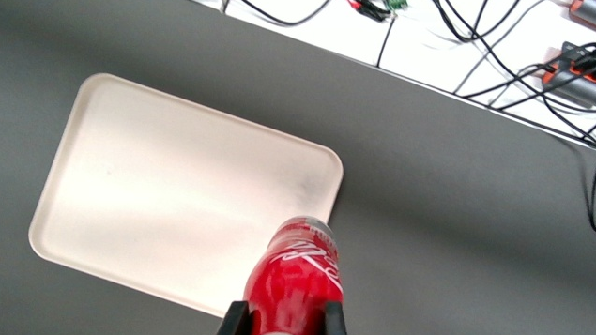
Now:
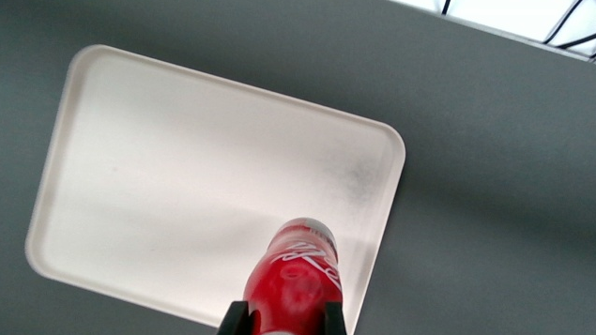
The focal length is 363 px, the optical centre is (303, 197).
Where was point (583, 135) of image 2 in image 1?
[480, 164]
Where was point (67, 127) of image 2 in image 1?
[72, 136]
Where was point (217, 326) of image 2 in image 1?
[185, 305]
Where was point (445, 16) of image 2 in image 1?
[377, 68]
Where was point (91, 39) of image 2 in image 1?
[97, 68]
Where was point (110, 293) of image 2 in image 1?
[97, 274]
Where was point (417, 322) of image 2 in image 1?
[348, 307]
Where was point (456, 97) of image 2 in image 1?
[384, 129]
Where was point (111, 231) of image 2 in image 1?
[102, 223]
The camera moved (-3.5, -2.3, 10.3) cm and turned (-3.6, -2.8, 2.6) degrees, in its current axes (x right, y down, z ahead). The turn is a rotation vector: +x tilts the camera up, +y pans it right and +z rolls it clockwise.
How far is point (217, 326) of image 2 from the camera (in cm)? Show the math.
Match in image 1: (185, 305)
Lens distortion: small
Without the rotation = (185, 305) rotated by (3.6, 2.8, -2.6) degrees = (210, 284)
Disparity in y = 284 - 326 = -42 px
Pixels from centre = 284 - 197 = 87 px
Depth = (focal length · move down - pixels from centre · move ahead) / disparity = (363 · (-2.3) - 87 · 10.3) / (-42) = (-834.9 - 896.1) / (-42) = -1731 / (-42) = 41.2 cm
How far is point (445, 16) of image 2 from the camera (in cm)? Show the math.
Match in image 1: (377, 68)
Lens distortion: small
Without the rotation = (377, 68) rotated by (3.6, 2.8, -2.6) degrees = (391, 36)
Disparity in x = 391 - 445 = -54 px
Pixels from centre = 391 - 303 = 88 px
Depth = (focal length · move right - pixels from centre · move ahead) / disparity = (363 · (-3.5) - 88 · 10.3) / (-54) = (-1270.5 - 906.4) / (-54) = -2176.9 / (-54) = 40.3 cm
